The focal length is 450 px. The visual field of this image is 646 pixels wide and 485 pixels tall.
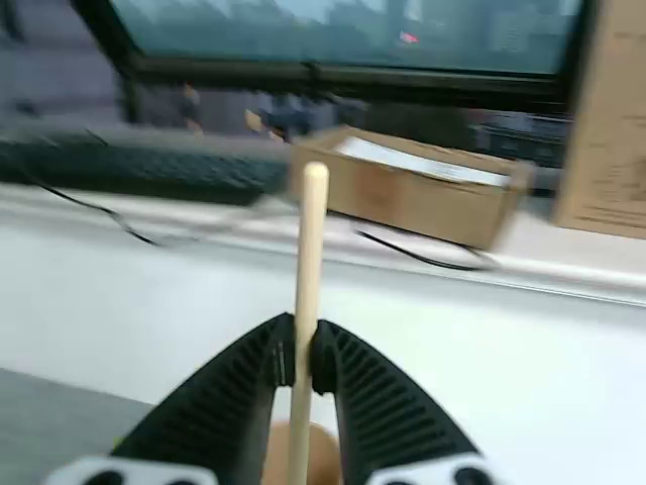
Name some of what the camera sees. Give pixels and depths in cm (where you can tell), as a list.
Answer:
- brown cardboard box (414, 191): 34.7 cm
- pale round wooden chopstick (308, 253)

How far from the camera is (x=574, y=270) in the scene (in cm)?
33.7

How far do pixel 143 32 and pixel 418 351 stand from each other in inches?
30.11

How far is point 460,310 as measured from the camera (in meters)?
0.404

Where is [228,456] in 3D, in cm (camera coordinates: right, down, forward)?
(-1.9, 3.7, 8.0)

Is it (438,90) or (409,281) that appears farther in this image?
(438,90)

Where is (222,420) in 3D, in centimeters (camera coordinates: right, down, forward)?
(-2.2, 3.4, 8.8)

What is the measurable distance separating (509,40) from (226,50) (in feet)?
1.556

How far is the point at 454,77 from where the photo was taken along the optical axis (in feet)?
2.400

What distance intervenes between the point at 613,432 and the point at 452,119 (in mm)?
531

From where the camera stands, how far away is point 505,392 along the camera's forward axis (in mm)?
423

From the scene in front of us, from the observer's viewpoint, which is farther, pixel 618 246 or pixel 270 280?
pixel 270 280

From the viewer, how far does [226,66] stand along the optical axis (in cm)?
82.3

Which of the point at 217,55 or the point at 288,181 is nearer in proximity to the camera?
the point at 288,181

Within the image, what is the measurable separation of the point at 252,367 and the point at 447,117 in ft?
2.449

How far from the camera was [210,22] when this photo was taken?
79.4cm

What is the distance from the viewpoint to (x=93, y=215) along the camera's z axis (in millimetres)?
424

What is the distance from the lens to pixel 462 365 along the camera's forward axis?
16.68 inches
